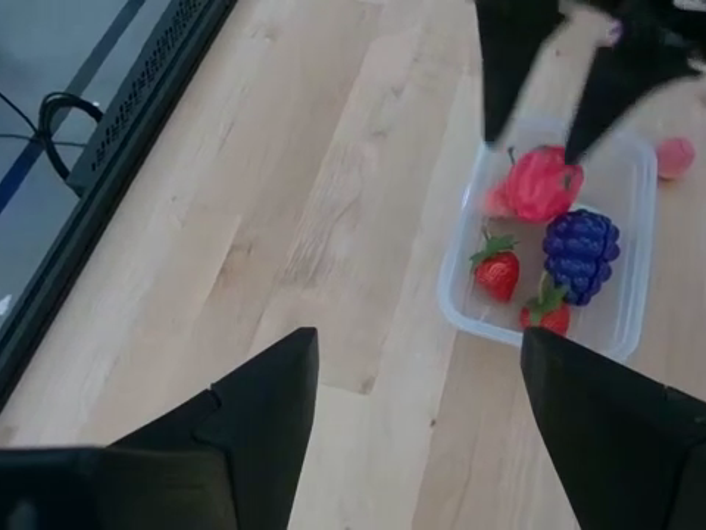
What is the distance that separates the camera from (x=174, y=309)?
1.219 feet

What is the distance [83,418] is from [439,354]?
0.257m

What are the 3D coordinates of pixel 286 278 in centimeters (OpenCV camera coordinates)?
(-5.1, 1.1, 37.2)

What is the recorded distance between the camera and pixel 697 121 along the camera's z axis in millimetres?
384

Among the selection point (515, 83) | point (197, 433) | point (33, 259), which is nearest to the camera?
point (197, 433)

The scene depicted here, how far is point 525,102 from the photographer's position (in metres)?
0.414

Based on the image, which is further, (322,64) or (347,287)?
(322,64)

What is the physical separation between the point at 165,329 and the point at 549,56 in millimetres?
410

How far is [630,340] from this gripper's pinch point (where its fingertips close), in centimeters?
21.8

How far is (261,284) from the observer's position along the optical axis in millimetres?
372

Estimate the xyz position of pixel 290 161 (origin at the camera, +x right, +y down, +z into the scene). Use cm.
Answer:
(-5.4, -9.0, 41.7)

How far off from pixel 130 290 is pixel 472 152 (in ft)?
0.985

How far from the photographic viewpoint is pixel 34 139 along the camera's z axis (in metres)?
1.640

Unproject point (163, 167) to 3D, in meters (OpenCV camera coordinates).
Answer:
(-0.166, -0.086, 0.430)

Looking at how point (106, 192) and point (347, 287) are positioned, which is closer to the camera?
point (347, 287)

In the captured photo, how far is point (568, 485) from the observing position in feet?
0.276

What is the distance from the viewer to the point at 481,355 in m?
0.327

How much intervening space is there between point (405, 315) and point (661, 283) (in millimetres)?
187

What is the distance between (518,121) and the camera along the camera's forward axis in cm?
34.3

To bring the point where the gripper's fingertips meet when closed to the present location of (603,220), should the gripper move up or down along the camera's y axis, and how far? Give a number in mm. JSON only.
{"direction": "up", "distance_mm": 51}

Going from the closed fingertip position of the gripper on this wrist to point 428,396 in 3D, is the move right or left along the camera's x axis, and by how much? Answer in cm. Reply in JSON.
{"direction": "right", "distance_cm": 3.5}

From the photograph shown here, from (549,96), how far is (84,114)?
164.0cm

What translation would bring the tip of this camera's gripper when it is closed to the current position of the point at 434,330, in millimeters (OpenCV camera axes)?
(42, 27, 230)

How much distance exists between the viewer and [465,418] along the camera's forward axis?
1.020 feet

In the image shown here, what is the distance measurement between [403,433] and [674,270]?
0.753ft

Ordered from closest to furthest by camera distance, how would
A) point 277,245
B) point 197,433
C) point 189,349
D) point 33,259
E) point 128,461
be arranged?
1. point 128,461
2. point 197,433
3. point 189,349
4. point 277,245
5. point 33,259
